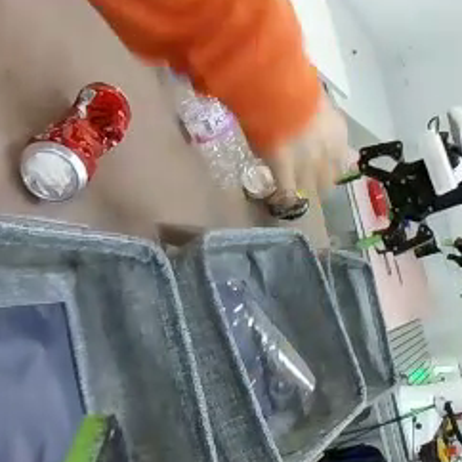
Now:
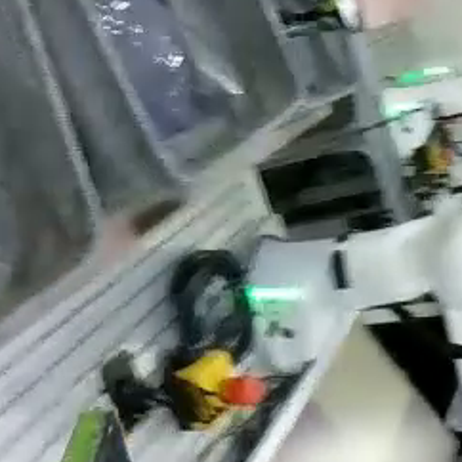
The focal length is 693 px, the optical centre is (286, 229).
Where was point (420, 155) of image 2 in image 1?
[428, 450]
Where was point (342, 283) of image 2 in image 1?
out of view
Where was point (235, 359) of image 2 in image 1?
out of view
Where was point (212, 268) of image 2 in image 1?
out of view
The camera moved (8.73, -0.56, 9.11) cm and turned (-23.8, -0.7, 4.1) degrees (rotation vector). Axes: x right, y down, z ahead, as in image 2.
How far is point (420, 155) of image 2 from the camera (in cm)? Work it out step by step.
Match in image 1: (428, 450)
Lens distortion: too large to triangulate
Depth ~ 220.3 cm
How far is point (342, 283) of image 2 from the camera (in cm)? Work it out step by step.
Match in image 1: out of view, so can't triangulate
Depth ~ 99.0 cm
